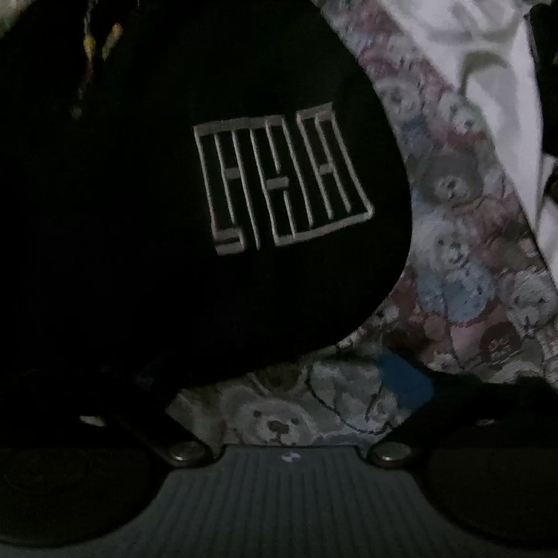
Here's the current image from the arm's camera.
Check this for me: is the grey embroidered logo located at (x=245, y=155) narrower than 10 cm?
Yes

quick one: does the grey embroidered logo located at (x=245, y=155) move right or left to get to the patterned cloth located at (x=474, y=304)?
right

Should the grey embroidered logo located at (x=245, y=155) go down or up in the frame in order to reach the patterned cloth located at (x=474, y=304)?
down

